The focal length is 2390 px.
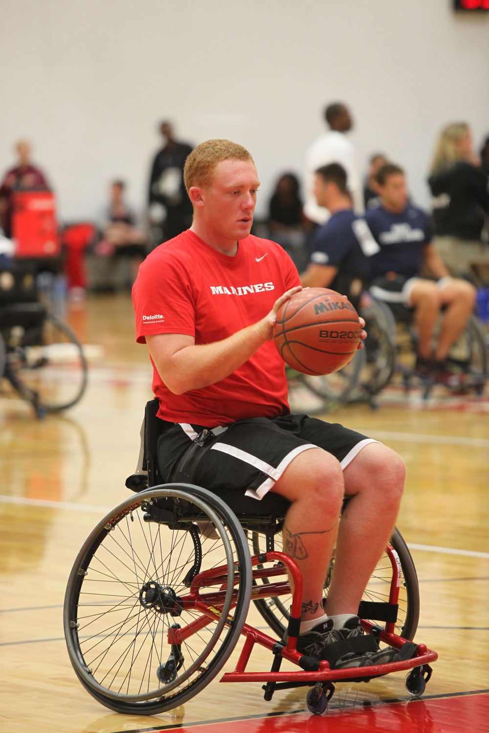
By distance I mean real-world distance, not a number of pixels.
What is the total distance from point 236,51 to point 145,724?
26.4m

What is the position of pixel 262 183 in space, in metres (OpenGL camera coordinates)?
(0.25, 2.53, -32.97)

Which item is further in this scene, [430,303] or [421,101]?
[421,101]

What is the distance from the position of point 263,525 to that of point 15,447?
713cm

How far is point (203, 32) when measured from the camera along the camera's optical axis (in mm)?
30453

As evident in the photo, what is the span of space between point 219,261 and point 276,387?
0.33 metres

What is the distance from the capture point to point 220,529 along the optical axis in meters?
4.79

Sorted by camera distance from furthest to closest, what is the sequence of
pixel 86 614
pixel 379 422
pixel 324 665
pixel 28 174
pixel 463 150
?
pixel 28 174
pixel 463 150
pixel 379 422
pixel 86 614
pixel 324 665

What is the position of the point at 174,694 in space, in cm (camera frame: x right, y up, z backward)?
(-15, -68, -500)

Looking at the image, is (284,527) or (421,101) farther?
(421,101)

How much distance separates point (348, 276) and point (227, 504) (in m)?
8.53

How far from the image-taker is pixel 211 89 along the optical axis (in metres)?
30.9

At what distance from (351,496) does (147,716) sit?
2.21 feet

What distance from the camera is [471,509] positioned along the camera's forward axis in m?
9.35

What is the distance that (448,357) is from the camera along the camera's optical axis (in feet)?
49.5

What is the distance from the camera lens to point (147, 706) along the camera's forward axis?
16.6 feet

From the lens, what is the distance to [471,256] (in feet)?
58.1

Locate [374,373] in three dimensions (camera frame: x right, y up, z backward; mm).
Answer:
(777, -40, -14312)

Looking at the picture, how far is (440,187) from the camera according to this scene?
56.4ft

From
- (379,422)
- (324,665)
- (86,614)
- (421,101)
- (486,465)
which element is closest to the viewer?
(324,665)

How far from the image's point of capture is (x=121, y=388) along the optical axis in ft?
53.8

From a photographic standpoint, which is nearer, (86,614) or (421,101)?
(86,614)

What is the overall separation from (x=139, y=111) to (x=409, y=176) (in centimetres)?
486
